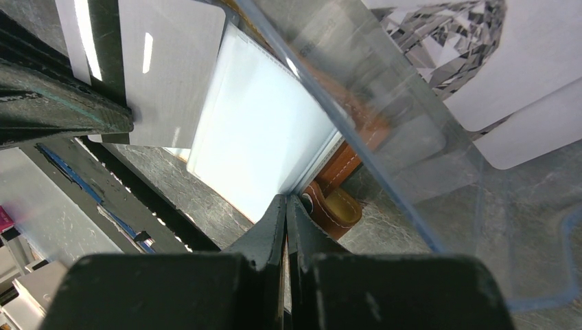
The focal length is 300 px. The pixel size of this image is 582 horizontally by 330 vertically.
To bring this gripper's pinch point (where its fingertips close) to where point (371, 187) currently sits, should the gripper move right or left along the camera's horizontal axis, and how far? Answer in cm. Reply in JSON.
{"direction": "right", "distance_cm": 3.7}

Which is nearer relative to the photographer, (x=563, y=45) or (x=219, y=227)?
(x=563, y=45)

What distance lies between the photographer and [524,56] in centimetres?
6.7

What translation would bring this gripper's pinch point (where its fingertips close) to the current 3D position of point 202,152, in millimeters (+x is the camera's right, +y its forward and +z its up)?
(-48, 16, 25)

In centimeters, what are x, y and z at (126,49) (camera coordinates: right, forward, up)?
(-6.7, 12.0, 4.8)

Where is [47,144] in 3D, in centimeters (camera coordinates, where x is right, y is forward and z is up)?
(-24.8, 30.1, 2.3)

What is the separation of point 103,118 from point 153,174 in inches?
3.77

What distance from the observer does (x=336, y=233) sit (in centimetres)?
13.0

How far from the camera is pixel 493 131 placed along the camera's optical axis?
7.8 cm

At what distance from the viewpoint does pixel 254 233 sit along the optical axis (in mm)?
94

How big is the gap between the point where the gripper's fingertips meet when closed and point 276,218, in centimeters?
4.2

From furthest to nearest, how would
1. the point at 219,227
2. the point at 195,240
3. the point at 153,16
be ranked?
the point at 195,240
the point at 219,227
the point at 153,16

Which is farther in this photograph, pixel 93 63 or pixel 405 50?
pixel 93 63

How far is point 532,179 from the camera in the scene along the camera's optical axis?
96 millimetres

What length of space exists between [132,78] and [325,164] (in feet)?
0.304

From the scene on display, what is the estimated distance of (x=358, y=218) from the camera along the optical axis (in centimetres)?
12.9

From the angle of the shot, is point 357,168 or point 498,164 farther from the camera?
point 357,168

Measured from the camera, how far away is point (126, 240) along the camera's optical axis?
30.3 centimetres

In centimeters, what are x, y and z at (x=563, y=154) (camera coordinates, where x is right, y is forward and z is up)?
(8.2, 8.8, 0.4)

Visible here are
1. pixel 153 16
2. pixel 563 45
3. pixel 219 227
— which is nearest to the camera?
pixel 563 45

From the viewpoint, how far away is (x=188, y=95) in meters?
0.141

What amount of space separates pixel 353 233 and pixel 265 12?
10.5cm

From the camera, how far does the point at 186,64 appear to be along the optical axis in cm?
12.9

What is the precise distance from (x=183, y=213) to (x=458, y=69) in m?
0.205

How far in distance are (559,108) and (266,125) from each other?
98 mm

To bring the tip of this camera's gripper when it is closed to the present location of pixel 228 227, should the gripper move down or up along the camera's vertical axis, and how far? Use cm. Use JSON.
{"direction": "down", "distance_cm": 2.4}

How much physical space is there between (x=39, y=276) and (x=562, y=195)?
0.696m
